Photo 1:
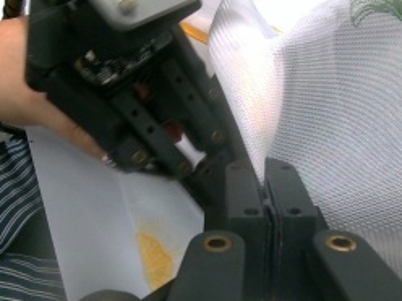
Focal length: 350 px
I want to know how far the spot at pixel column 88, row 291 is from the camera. about 0.20 metres
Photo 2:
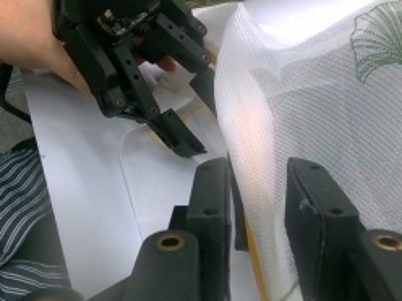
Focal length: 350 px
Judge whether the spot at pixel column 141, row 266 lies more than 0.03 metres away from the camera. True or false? true
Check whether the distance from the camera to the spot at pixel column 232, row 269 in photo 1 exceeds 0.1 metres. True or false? false
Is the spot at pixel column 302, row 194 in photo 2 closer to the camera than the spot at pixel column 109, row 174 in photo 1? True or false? true
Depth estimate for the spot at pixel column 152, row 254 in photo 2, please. about 0.07 metres
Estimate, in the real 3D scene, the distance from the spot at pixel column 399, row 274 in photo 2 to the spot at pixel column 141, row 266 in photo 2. about 0.05 metres
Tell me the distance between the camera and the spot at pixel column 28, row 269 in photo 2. about 0.32 metres
